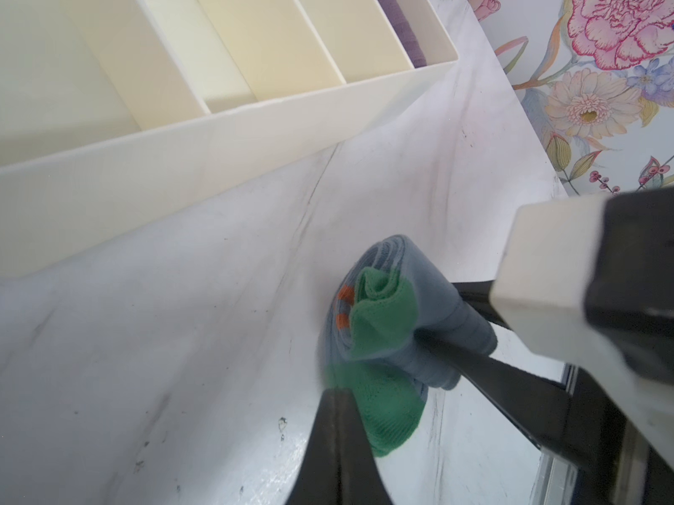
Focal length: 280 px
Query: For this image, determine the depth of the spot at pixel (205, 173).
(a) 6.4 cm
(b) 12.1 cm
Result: b
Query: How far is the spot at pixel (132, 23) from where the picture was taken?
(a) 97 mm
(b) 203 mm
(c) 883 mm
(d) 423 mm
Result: a
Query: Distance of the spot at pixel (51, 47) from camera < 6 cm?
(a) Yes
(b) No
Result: b
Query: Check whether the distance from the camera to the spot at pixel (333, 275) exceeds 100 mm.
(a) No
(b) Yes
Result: b
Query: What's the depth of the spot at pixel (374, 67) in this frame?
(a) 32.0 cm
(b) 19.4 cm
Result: b
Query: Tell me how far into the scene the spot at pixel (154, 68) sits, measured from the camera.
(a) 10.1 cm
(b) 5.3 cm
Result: a
